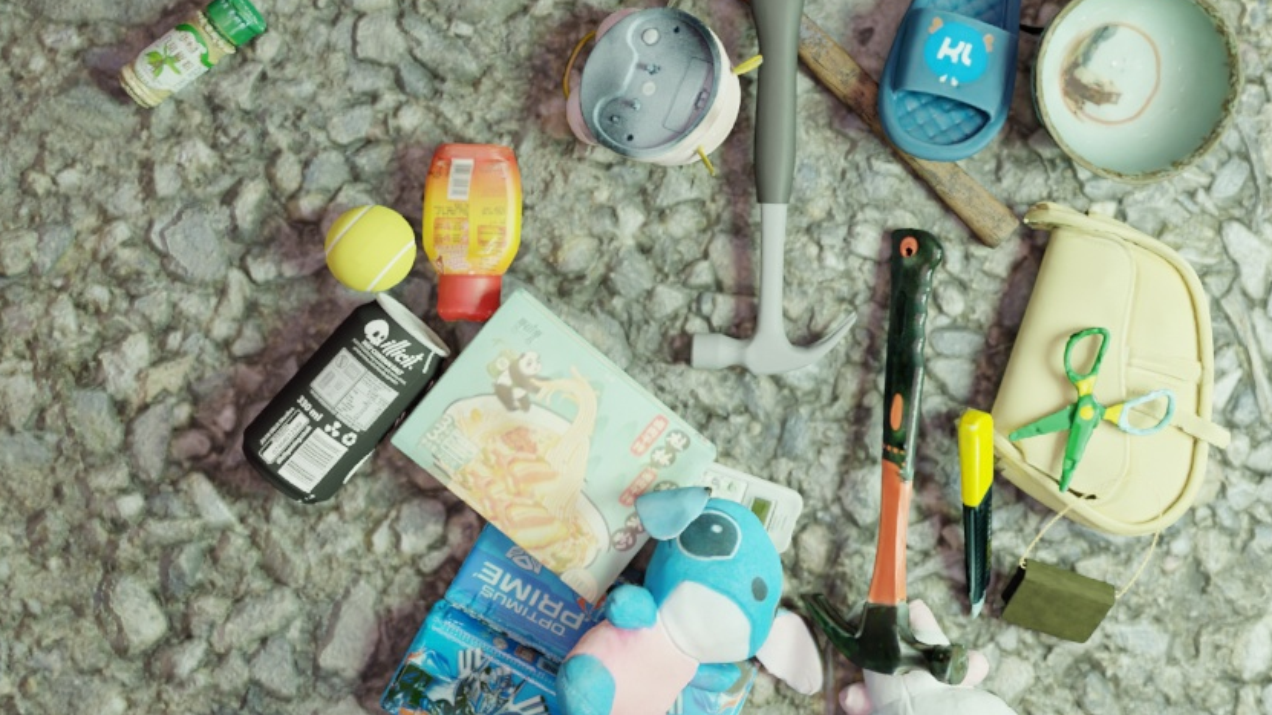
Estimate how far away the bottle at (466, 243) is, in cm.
106.7
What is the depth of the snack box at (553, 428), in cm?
103.9
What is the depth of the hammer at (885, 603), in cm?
106.6
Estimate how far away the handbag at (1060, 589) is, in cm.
104.2
